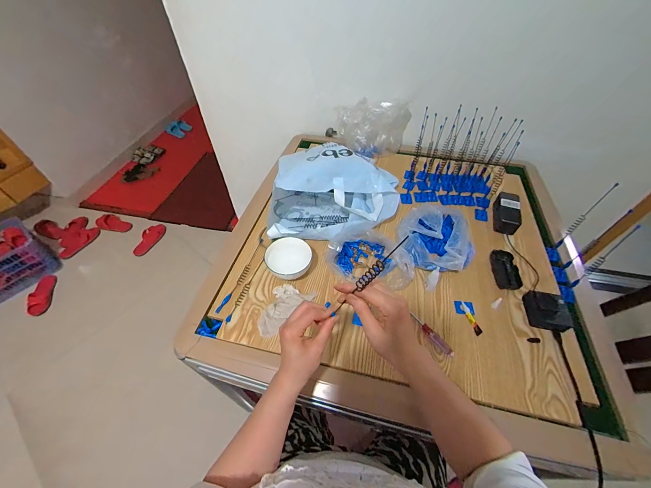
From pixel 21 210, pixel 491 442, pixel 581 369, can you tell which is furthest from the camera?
pixel 21 210

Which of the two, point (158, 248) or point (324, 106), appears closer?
point (324, 106)

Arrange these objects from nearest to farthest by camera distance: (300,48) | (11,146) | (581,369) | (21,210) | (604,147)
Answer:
(581,369) < (604,147) < (300,48) < (11,146) < (21,210)

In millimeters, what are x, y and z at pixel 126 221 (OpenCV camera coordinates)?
(-1397, -159, 1925)

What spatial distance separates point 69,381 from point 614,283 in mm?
2766

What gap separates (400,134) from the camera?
3.515ft

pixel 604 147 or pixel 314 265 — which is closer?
pixel 314 265

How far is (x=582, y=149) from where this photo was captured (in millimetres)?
916

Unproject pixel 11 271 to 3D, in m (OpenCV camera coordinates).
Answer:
(-1.751, 0.156, 1.526)

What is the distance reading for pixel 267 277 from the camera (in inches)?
27.17

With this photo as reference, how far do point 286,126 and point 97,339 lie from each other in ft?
5.057

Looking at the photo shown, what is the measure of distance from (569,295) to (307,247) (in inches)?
24.72

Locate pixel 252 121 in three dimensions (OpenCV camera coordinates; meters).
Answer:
(-0.330, -0.552, 1.232)

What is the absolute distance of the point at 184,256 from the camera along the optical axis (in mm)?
2042

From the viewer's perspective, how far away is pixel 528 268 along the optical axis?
70.1cm

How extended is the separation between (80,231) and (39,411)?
109.9 centimetres

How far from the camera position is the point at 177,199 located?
2.087 metres

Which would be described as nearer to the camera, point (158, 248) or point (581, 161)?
point (581, 161)

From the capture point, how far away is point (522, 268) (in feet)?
2.311

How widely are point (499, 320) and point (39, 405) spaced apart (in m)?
1.896

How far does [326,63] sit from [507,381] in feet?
4.071

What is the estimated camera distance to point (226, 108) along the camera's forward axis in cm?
120.8

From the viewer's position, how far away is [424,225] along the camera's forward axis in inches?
29.93
